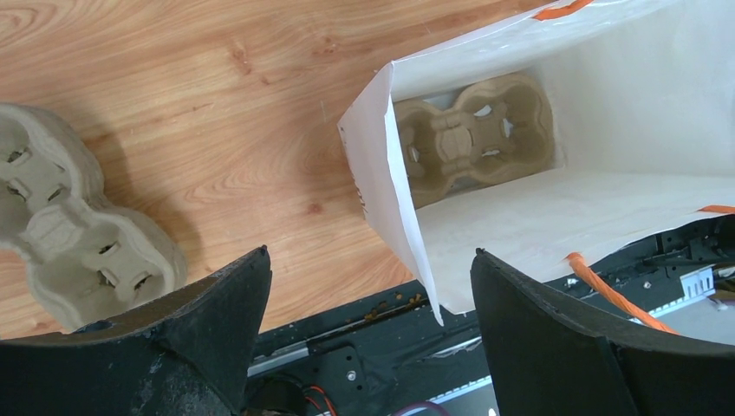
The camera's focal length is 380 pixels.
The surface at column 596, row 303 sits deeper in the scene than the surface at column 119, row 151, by 0.10 m.
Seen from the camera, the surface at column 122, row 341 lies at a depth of 0.06 m.
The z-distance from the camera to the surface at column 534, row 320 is 0.09 m.
